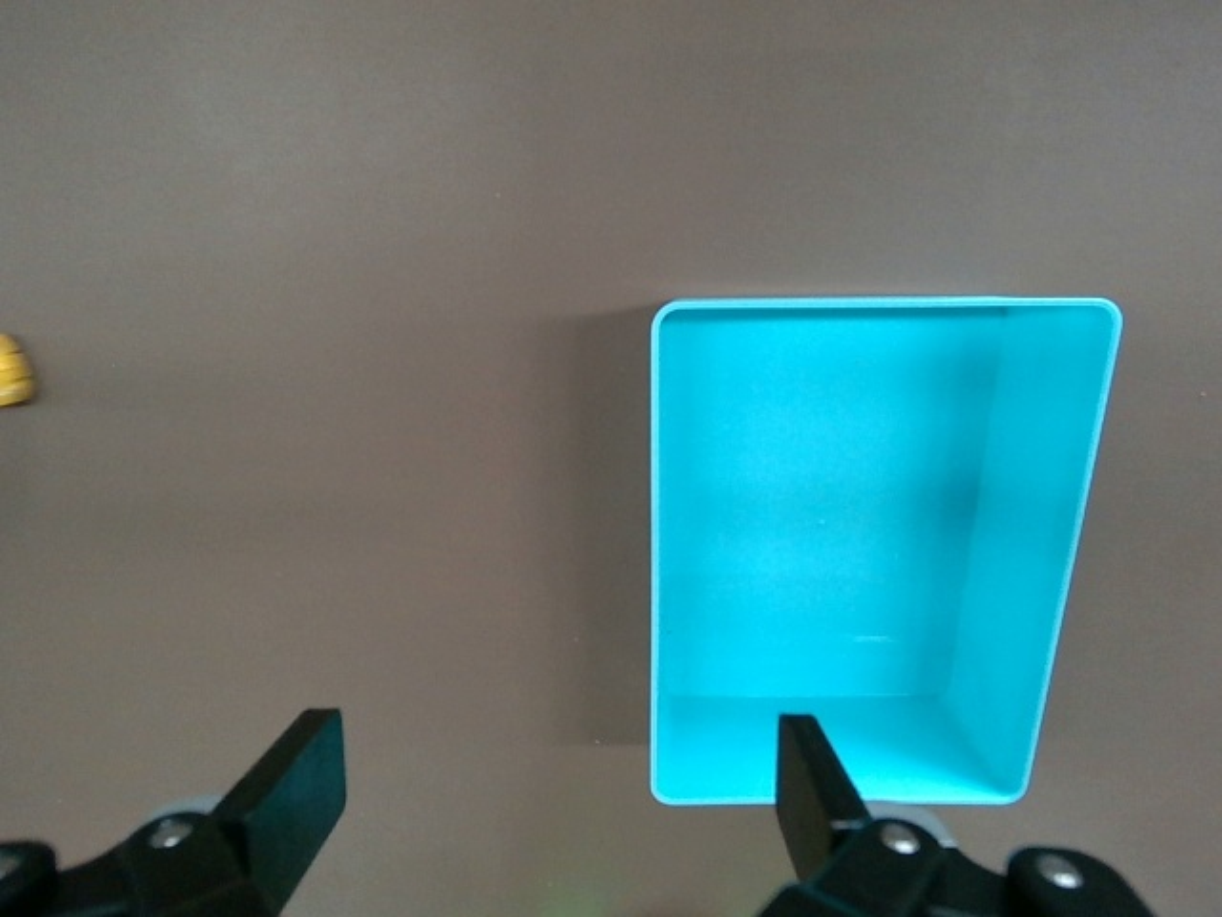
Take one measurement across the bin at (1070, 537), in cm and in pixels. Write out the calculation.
Physical size: about 26.2 cm
Opposite edges: (652, 552), (1075, 552)
Size in pixels = 1075 - 652 = 423 px
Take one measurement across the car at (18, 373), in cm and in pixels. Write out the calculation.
Physical size: about 4.1 cm
Opposite edges: (18, 342), (18, 404)
Size in pixels = 404 - 342 = 62 px
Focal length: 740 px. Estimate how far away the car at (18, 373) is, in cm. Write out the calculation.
Distance = focal length * physical size / size in pixels = 740 * 4.1 / 62 = 48.9 cm
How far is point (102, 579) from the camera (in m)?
0.545
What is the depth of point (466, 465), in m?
0.514
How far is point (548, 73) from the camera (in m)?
0.441
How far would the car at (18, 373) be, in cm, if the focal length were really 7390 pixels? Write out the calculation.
Distance = focal length * physical size / size in pixels = 7390 * 4.1 / 62 = 488.7 cm
